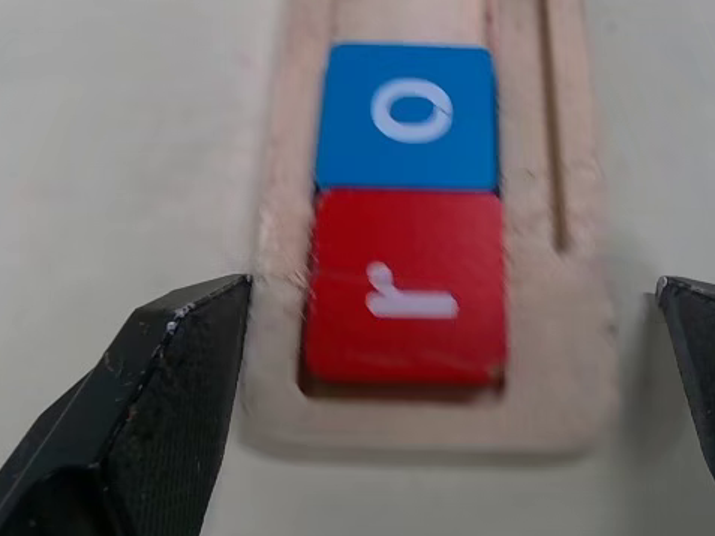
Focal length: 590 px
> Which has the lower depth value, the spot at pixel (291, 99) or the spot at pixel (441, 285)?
That's the spot at pixel (441, 285).
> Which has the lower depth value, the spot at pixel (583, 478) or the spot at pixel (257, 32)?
That's the spot at pixel (583, 478).
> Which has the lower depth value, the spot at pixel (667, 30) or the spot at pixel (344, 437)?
That's the spot at pixel (344, 437).
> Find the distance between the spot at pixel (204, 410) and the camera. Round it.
Roughly 8 cm from the viewpoint.
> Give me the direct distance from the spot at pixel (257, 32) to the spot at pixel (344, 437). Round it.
It's about 8 cm.
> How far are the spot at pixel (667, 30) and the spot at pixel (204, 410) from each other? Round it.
Somewhere around 11 cm.
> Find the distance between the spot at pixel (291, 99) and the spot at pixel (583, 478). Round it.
About 8 cm.
